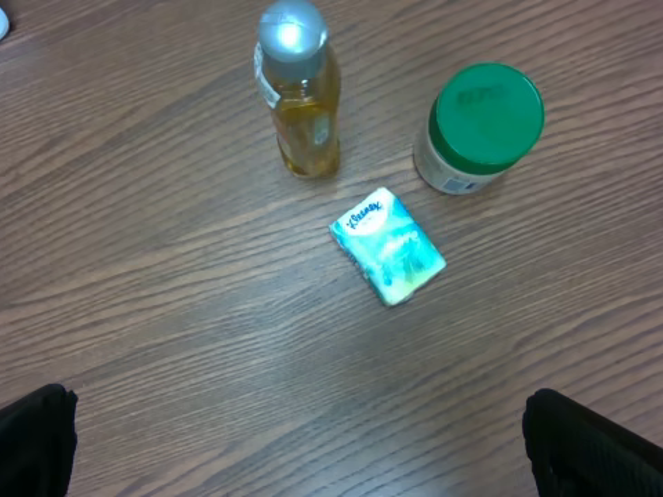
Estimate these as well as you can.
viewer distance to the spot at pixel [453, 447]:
13.1 in
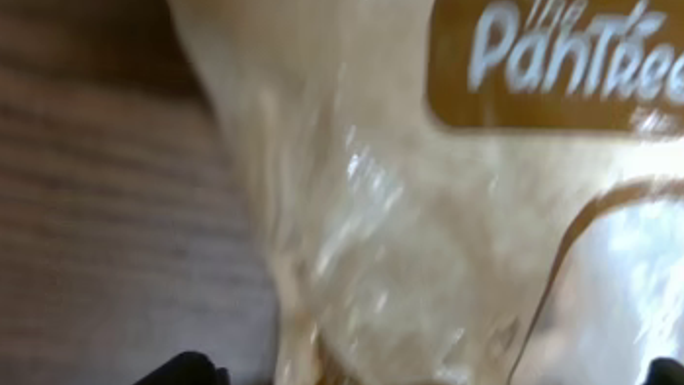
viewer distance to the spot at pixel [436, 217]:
4.1 in
